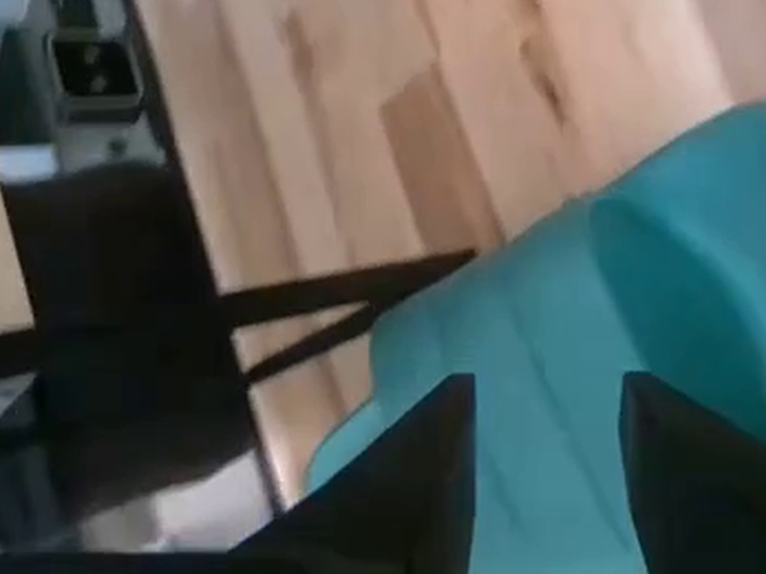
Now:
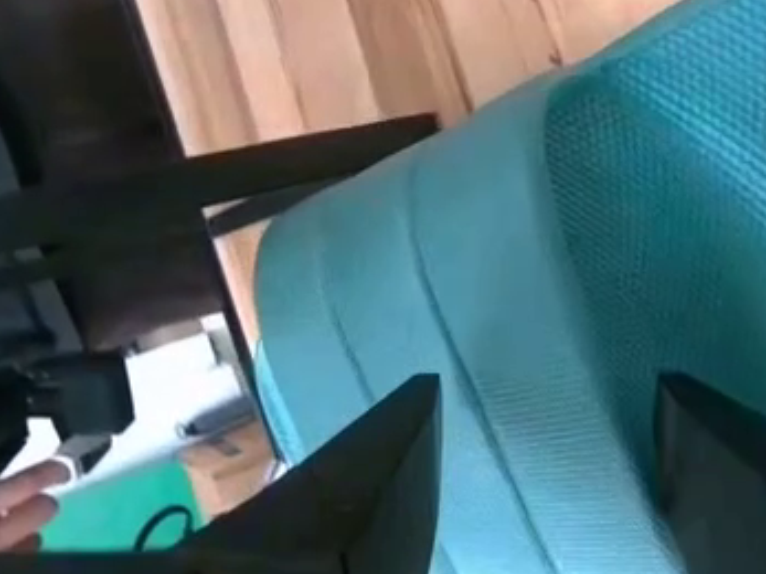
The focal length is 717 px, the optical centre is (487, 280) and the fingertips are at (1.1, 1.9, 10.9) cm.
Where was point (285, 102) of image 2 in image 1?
[337, 254]
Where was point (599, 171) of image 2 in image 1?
[629, 263]
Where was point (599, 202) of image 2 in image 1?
[632, 284]
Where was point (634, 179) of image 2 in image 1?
[653, 270]
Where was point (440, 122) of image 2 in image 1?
[478, 250]
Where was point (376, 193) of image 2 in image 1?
[470, 286]
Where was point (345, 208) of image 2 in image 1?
[446, 299]
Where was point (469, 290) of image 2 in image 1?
[562, 346]
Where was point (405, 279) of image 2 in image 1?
[509, 343]
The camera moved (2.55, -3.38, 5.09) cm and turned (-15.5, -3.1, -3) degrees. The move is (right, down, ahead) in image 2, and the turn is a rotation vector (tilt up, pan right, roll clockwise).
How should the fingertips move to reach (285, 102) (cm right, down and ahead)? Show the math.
Match in image 1: (337, 254)
Lens distortion: small
With the camera's turn undone = (337, 254) rotated by (15.5, 3.1, 3) degrees = (378, 47)
Disparity in x = 378 - 285 = 93 px
Pixels from centre = 378 - 487 = -109 px
Depth = (focal length × move right - pixels from centre × move ahead) / disparity = (717 × 2.55 - (-109) × 5.09) / 93 = (1828.35 - (-554.81)) / 93 = 2383.16 / 93 = 25.6 cm
Right of the camera = (x - centre x) × depth / focal length = (285 - 487) × 25.6 / 717 = -7.2 cm
Down from the camera = (y - centre y) × depth / focal length = (102 - 280) × 25.6 / 717 = -6.4 cm
Offset = (right, down, depth) - fingertips = (-7.2, -6.4, 25.6) - (1.1, 1.9, 10.9) = (-8.3, -8.3, 14.7) cm
Between the fingers? no
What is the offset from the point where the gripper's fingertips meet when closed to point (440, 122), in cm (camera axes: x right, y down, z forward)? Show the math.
Match in image 1: (478, 250)
Lens distortion: small
With the camera's turn undone = (478, 250) rotated by (15.5, 3.1, 3) degrees = (525, 49)
Disparity in x = 525 - 440 = 85 px
Pixels from centre = 525 - 487 = 38 px
Depth = (focal length × move right - pixels from centre × move ahead) / disparity = (717 × 2.55 - 38 × 5.09) / 85 = (1828.35 - 193.42) / 85 = 1634.93 / 85 = 19.2 cm
Right of the camera = (x - centre x) × depth / focal length = (440 - 487) × 19.2 / 717 = -1.3 cm
Down from the camera = (y - centre y) × depth / focal length = (122 - 280) × 19.2 / 717 = -4.2 cm
Offset = (right, down, depth) - fingertips = (-1.3, -4.2, 19.2) - (1.1, 1.9, 10.9) = (-2.4, -6.1, 8.3) cm
Between the fingers? no
